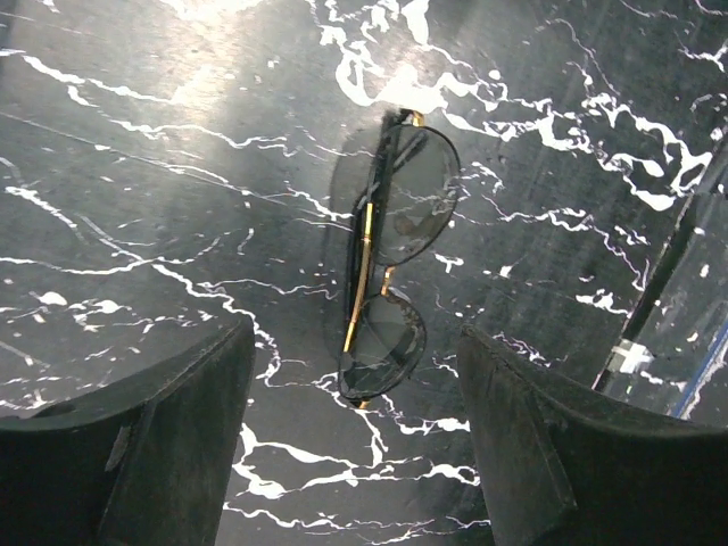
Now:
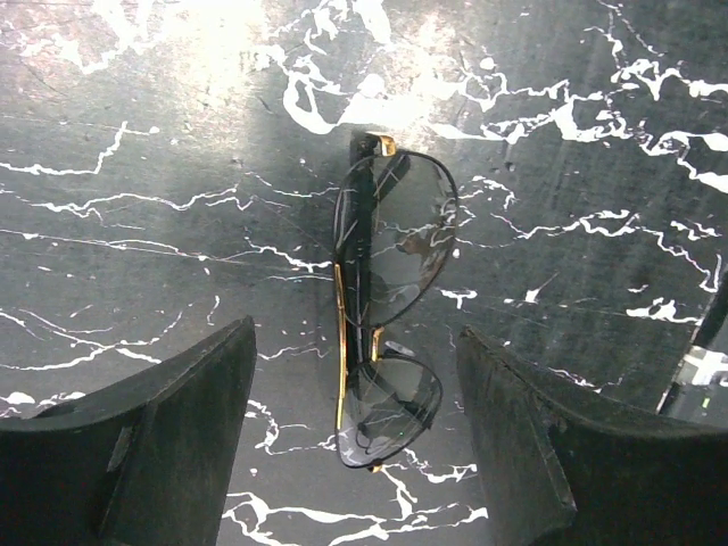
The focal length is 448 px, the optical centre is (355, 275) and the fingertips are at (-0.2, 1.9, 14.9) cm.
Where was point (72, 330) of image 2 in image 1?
[117, 240]
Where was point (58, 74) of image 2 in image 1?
[160, 15]
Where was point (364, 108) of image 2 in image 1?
[398, 91]
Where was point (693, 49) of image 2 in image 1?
[640, 93]
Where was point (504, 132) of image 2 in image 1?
[500, 130]
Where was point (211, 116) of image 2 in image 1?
[278, 74]
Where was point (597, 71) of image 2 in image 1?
[573, 96]
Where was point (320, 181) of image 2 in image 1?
[354, 144]
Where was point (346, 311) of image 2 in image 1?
[357, 260]
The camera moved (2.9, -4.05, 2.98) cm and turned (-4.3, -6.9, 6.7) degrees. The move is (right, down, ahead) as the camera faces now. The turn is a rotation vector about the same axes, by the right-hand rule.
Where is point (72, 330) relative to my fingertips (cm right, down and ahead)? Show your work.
Same point in image 1: (117, 240)
Lens distortion: small
Corrected for the turn = (117, 240) rotated by (4.3, 6.9, -6.7) degrees = (177, 233)
Parallax in x = 177 - 72 = 105 px
Pixels from centre = 177 - 355 = -178 px
Depth = (focal length * move right - pixels from centre * move ahead) / parallax = (448 * 2.9 - (-178) * 2.98) / 105 = (1299.2 - (-530.44)) / 105 = 1829.64 / 105 = 17.4 cm
Right of the camera ≈ -11.2 cm
Down from the camera ≈ 2.2 cm
Offset = (right, down, depth) - fingertips = (-11.2, 2.2, 17.4) - (-0.2, 1.9, 14.9) = (-11.0, 0.3, 2.5) cm
Between the fingers? no
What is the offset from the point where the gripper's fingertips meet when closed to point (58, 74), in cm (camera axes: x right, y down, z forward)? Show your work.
Same point in image 1: (160, 15)
Lens distortion: small
Corrected for the turn = (160, 15) rotated by (4.3, 6.9, -6.7) degrees = (184, 4)
Parallax in x = 184 - 58 = 126 px
Pixels from centre = 184 - 355 = -171 px
Depth = (focal length * move right - pixels from centre * move ahead) / parallax = (448 * 2.9 - (-171) * 2.98) / 126 = (1299.2 - (-509.58)) / 126 = 1808.78 / 126 = 14.4 cm
Right of the camera ≈ -9.7 cm
Down from the camera ≈ -6.6 cm
Offset = (right, down, depth) - fingertips = (-9.7, -6.6, 14.4) - (-0.2, 1.9, 14.9) = (-9.5, -8.5, -0.5) cm
Between the fingers? no
